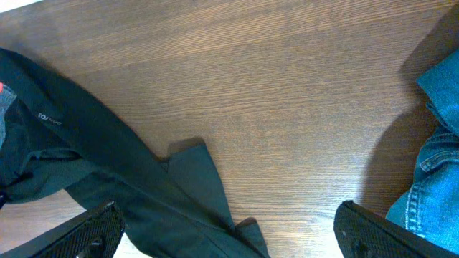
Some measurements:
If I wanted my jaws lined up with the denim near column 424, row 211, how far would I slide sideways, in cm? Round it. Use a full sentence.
The TCP must translate sideways to align with the denim near column 424, row 211, by 21cm to the right.
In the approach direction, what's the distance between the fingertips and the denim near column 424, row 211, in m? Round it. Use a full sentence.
Along the gripper's pointing direction, the denim near column 424, row 211 lies ahead of the fingertips by 0.12m.
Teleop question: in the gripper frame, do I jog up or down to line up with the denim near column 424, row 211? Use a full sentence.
For pointing at the denim near column 424, row 211, the required vertical shift in gripper coordinates is down.
